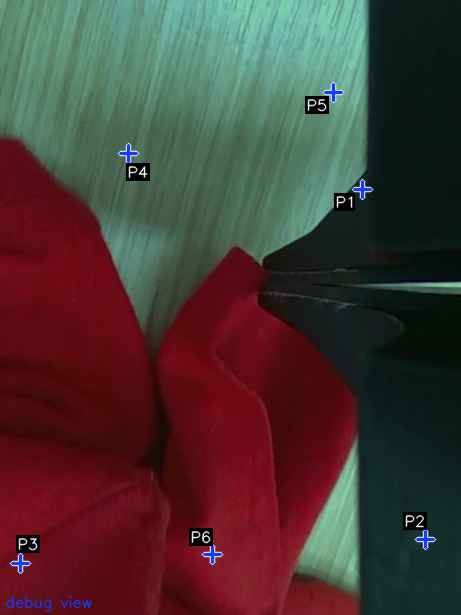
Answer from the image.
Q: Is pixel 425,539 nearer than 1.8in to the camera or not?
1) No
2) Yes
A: 2)
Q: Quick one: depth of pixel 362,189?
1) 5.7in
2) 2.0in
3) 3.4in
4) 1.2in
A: 3)
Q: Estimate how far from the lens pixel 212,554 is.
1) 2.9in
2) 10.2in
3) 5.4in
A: 3)
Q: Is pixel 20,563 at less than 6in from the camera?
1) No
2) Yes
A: 2)
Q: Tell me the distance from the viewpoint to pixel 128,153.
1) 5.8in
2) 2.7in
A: 1)
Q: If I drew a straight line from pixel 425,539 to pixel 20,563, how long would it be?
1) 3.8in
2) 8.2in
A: 1)
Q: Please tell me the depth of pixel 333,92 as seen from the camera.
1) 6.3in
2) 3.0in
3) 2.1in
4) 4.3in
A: 1)
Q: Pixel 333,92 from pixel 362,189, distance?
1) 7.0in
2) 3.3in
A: 2)
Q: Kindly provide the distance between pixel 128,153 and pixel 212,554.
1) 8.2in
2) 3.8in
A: 2)
